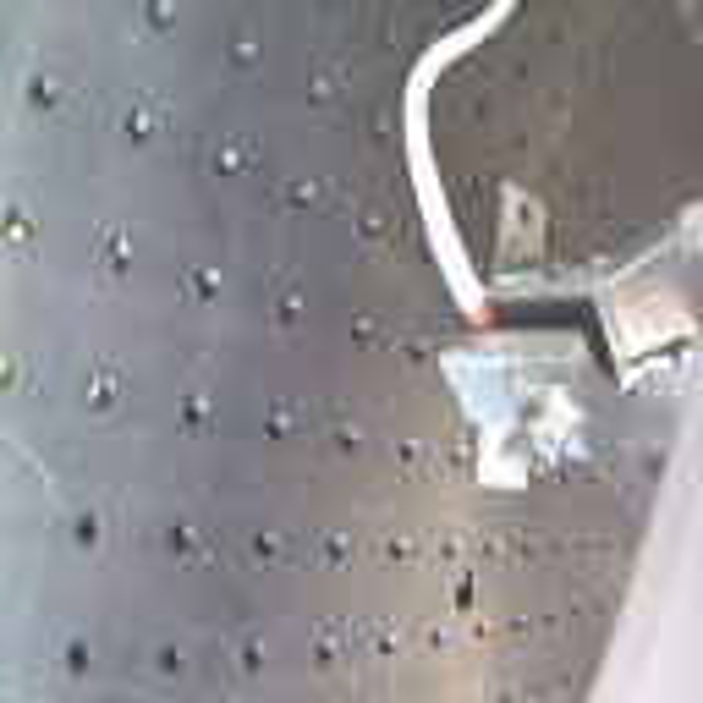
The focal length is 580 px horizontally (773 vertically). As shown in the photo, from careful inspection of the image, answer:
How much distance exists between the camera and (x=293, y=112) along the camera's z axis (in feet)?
0.53

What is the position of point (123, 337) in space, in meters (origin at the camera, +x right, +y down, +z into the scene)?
(-0.054, -0.003, 0.133)

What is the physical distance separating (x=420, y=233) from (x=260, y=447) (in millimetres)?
77

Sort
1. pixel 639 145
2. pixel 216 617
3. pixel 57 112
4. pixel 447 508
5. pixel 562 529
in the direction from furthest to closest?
pixel 639 145 > pixel 562 529 > pixel 447 508 > pixel 216 617 > pixel 57 112

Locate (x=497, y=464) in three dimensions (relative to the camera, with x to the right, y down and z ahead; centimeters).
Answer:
(5.5, 3.0, 21.1)

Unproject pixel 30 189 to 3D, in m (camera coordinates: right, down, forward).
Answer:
(-0.072, -0.028, 0.118)

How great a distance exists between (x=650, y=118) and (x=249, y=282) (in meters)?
0.28

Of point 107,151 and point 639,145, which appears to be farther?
point 639,145

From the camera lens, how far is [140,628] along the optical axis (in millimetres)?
134

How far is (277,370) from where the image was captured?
0.521 feet

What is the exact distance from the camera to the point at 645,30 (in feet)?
1.02

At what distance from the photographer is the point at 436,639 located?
20.2 centimetres

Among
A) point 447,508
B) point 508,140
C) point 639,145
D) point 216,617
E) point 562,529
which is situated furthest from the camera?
point 639,145

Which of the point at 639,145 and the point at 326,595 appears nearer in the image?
the point at 326,595

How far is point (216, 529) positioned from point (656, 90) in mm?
324

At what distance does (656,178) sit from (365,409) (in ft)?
0.80

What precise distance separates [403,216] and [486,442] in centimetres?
6.9

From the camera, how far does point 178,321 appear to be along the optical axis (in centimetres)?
14.1

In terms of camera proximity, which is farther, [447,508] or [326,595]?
[447,508]

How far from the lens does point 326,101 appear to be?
0.551 ft

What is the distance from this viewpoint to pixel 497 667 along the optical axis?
0.22m

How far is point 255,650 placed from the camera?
15.6cm
